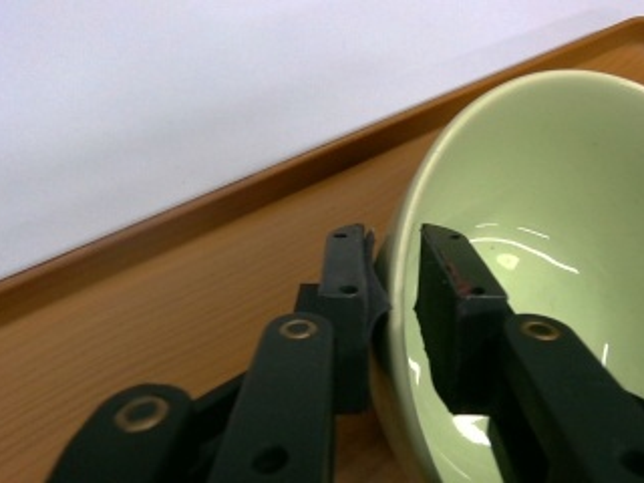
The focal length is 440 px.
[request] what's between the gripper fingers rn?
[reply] the rim of a bowl
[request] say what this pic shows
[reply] A wrist-camera view of a black two-finger gripper straddling the rim of a pale green bowl on a brown wood-look surface.
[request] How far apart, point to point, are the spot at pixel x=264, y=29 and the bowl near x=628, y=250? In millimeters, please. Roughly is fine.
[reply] 151mm
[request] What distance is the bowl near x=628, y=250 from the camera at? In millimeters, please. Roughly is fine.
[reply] 138mm
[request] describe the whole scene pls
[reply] A black gripper reaches in from the bottom of the frame with its fingers on either side of a glossy pale green bowl's wall. The bowl looks empty and sits on a brown wood-grain surface with a raised edge. Beyond that edge is a plain whitish area.
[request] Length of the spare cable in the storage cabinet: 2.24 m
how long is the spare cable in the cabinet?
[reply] The spare cable is 2.24 m long.
